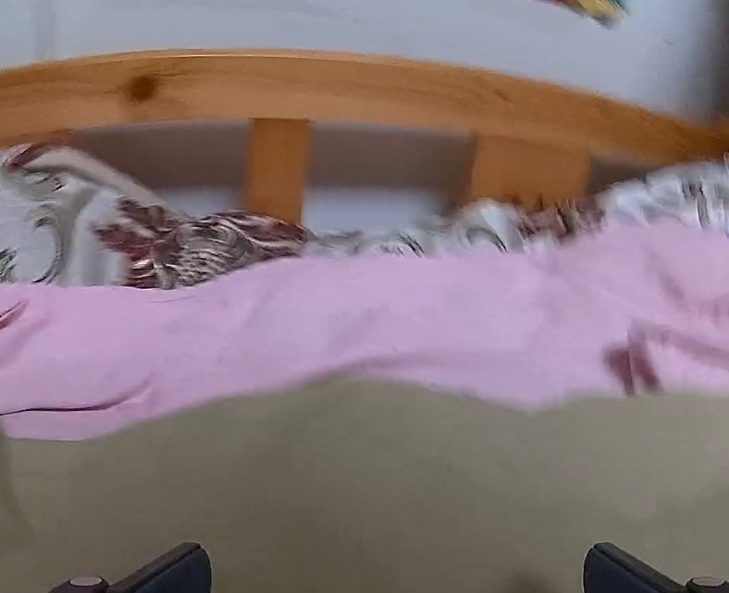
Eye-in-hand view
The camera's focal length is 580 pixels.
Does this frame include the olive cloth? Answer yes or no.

yes

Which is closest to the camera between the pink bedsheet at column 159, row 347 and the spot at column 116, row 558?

spot at column 116, row 558

